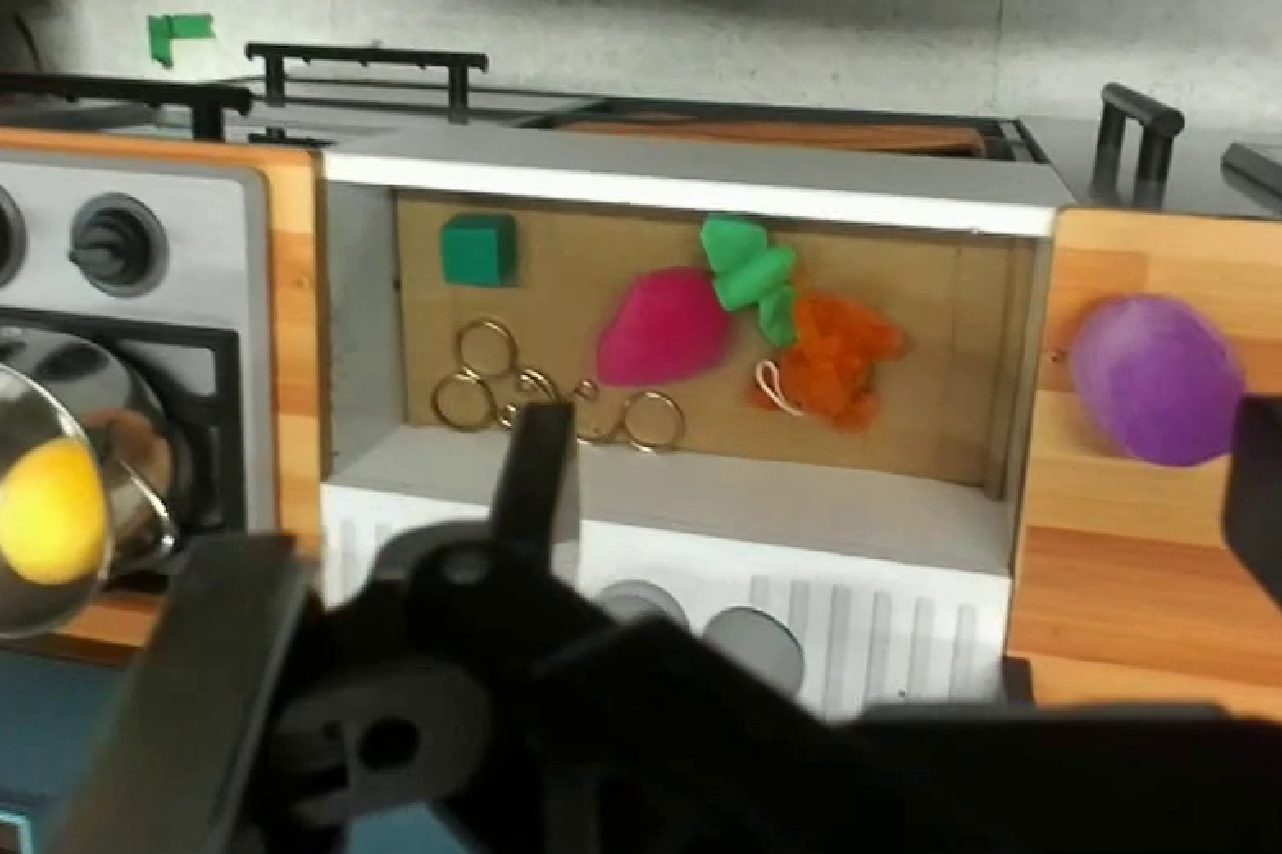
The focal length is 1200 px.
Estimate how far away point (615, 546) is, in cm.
56.6
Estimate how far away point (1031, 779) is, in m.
0.089
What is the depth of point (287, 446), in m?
0.597
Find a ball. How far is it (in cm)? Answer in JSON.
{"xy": [1154, 381], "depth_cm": 45.0}
